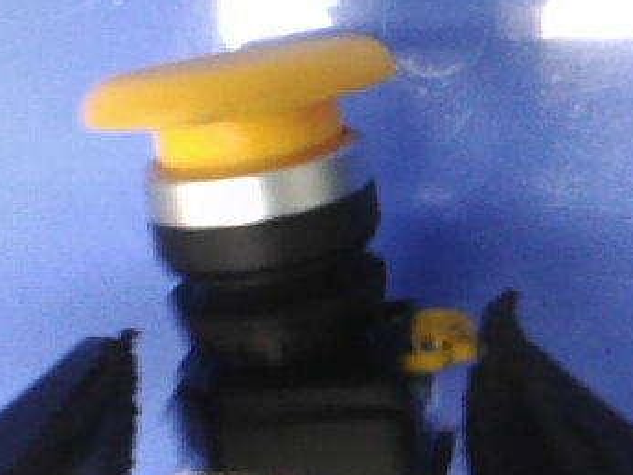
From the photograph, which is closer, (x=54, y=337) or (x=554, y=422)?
(x=554, y=422)

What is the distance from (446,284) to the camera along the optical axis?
0.152 meters

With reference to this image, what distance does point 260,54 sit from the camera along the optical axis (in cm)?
11.4

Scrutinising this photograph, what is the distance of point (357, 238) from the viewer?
11.9 centimetres

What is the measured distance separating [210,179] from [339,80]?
0.068ft

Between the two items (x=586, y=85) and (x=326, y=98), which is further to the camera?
(x=586, y=85)

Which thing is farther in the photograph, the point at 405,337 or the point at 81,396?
the point at 405,337

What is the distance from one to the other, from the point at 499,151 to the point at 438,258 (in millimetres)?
21

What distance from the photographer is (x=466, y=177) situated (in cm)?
14.7

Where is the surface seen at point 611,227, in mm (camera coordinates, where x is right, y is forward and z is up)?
(47, 144, 2)

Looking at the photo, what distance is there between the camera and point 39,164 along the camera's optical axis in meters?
0.159

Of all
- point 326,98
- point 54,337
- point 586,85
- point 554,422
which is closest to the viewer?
point 554,422

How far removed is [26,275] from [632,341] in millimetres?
106

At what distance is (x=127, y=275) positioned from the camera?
163mm

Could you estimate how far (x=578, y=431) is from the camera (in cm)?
9.2

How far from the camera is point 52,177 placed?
0.524 feet

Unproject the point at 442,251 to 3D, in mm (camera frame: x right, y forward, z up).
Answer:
(21, 151, -2)

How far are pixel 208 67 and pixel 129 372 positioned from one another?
0.135 ft

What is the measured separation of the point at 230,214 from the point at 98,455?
0.107 feet

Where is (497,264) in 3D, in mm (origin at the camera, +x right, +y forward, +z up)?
(30, 150, -4)

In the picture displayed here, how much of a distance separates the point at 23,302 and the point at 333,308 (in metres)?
0.076

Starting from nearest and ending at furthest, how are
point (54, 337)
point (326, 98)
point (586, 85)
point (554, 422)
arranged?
point (554, 422)
point (326, 98)
point (586, 85)
point (54, 337)

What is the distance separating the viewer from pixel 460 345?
12.6 cm
